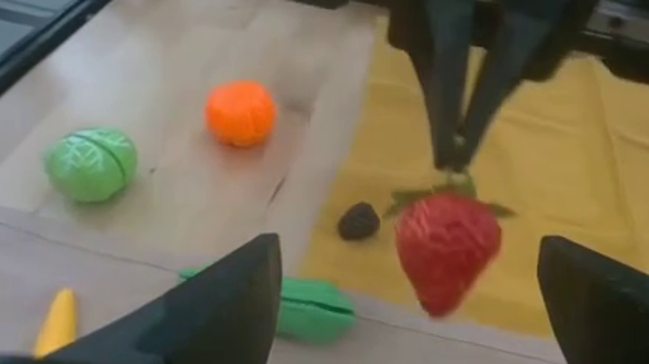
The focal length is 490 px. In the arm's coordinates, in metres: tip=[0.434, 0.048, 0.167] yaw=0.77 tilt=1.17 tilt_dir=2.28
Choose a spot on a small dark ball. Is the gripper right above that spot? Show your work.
Small dark ball: at (358, 225)
Where the gripper would land: below the picture
Error right in the picture ≈ 0.015 m
Error up in the picture ≈ 0.146 m
Picture right, in the arm's axes = (cos(yaw), sin(yaw)) = (cos(0.77), sin(0.77)) = (0.718, 0.696)
Picture up, in the arm's axes = (-sin(yaw), cos(yaw)) = (-0.696, 0.718)
Move = error right * picture right + error up * picture up = 0.015 * (0.718, 0.696) + 0.146 * (-0.696, 0.718) = (-0.091, 0.115) m
Target = tip + move = (0.434, 0.048) + (-0.091, 0.115) = (0.343, 0.163) m
Length of the move = sqrt((-0.091)^2 + 0.115^2) = 0.147 m
Lined up (within 0.02 m)? 0.147 >= 0.02, so no
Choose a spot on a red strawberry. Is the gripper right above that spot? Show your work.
Red strawberry: at (449, 230)
Where the gripper would land: below the picture
Error right in the picture ≈ 0.019 m
Error up in the picture ≈ 0.025 m
Picture right, in the arm's axes = (cos(yaw), sin(yaw)) = (cos(0.77), sin(0.77)) = (0.718, 0.696)
Picture up, in the arm's axes = (-sin(yaw), cos(yaw)) = (-0.696, 0.718)
Move = error right * picture right + error up * picture up = 0.019 * (0.718, 0.696) + 0.025 * (-0.696, 0.718) = (-0.004, 0.031) m
Target = tip + move = (0.434, 0.048) + (-0.004, 0.031) = (0.430, 0.079) m
Length of the move = sqrt((-0.004)^2 + 0.031^2) = 0.031 m
Lined up (within 0.02 m)? 0.031 >= 0.02, so no
